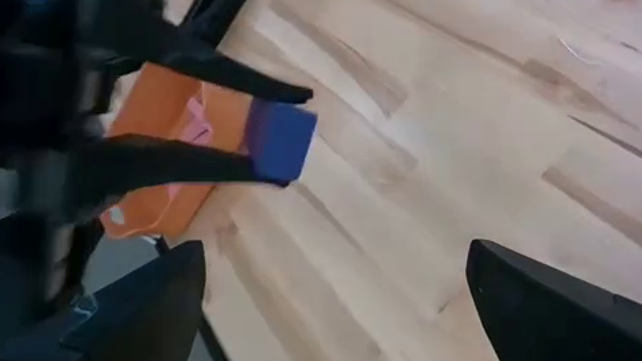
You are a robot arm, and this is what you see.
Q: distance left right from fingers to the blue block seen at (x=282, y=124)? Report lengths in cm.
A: left: 1.8 cm
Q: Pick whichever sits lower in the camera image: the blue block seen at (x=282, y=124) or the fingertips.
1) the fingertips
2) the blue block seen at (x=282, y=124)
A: 1
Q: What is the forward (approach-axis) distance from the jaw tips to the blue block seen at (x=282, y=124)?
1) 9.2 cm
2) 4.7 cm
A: 2
